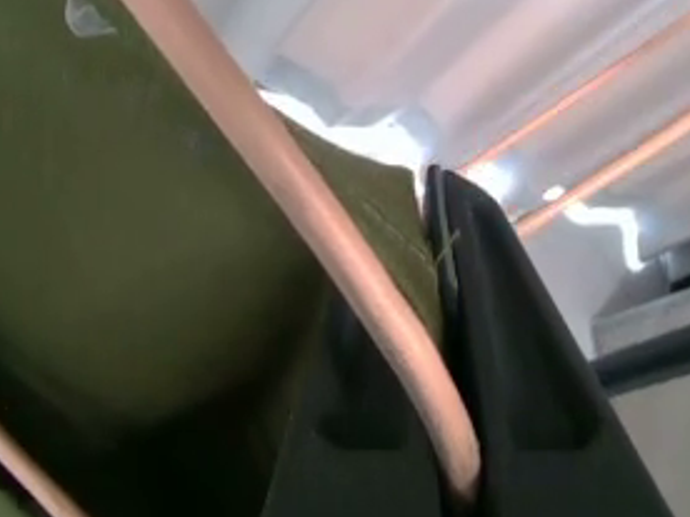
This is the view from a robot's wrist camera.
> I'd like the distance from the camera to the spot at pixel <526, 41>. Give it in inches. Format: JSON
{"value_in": 47.7}
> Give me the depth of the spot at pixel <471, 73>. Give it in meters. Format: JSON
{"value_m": 1.298}
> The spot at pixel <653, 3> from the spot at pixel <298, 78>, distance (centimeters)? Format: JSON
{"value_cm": 55.1}
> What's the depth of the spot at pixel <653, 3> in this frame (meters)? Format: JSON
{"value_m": 1.078}
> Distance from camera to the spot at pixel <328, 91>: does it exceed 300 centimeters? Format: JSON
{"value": false}
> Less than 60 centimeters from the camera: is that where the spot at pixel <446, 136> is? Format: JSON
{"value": false}
